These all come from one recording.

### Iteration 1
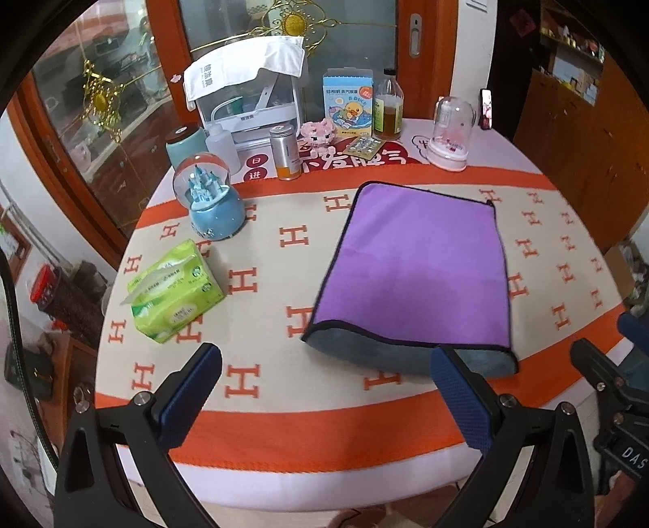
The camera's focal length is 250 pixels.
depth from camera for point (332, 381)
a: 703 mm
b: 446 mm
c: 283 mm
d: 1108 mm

c


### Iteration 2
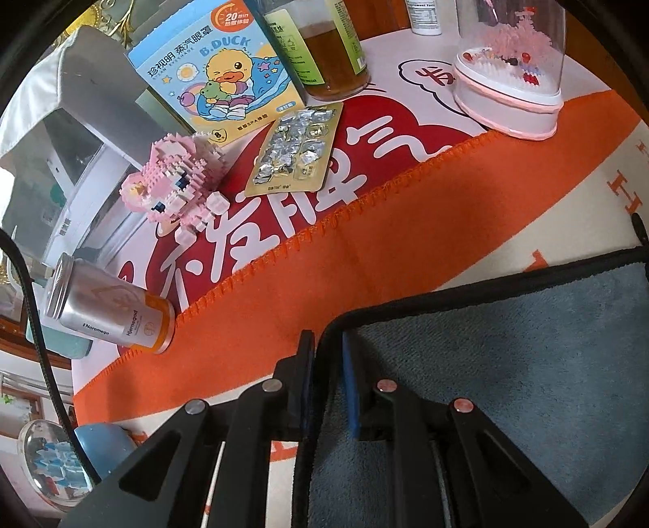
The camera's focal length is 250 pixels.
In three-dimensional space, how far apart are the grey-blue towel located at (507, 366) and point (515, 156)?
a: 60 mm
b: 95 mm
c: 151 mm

c

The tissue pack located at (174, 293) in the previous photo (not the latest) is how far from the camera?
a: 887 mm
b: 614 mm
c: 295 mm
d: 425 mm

c

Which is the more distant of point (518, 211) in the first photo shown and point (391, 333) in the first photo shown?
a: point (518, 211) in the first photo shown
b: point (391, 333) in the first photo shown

a

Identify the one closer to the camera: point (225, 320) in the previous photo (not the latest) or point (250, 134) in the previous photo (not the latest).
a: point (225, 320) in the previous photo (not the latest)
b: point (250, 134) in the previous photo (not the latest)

a

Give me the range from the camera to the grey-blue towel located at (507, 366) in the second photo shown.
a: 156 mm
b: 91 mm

b

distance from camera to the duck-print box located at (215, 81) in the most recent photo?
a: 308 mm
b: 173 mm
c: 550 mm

b

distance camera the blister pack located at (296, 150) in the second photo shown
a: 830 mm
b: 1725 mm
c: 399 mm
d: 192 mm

d

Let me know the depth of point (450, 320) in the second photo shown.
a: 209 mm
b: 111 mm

b

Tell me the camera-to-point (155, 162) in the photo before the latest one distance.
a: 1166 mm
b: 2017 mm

a

